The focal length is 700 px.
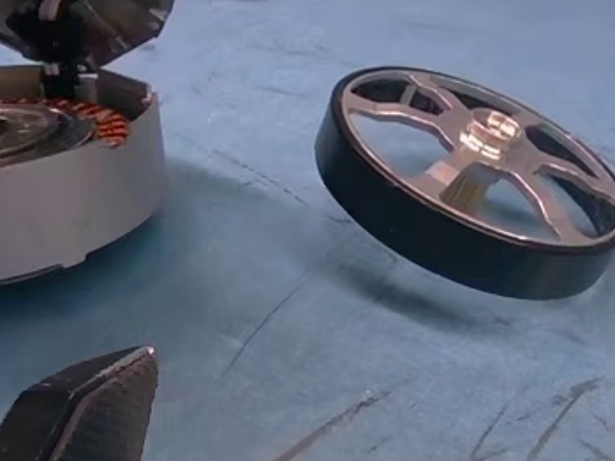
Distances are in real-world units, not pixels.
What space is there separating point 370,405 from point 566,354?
5.0 centimetres

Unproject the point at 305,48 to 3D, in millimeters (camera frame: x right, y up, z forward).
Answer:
(-1, 76, 302)

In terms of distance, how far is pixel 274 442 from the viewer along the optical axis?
0.144 meters

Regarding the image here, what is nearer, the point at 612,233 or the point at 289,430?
the point at 289,430

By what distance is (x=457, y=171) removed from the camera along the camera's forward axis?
6.57 inches

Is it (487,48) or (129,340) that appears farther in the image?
(487,48)

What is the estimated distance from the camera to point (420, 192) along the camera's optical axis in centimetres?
15.6

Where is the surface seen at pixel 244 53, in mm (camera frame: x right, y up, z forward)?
(-26, 73, 298)

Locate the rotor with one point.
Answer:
(473, 204)

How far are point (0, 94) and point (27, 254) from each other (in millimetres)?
78

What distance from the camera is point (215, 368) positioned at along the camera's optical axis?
160 millimetres

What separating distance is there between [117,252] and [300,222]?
0.052 metres

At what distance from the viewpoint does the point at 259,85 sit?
274 millimetres

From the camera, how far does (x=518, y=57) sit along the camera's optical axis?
30.0 centimetres

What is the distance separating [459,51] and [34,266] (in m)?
0.211

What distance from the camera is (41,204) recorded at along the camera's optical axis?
0.156 meters

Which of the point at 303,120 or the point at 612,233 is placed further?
the point at 303,120

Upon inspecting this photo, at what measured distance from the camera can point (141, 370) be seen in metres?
0.097
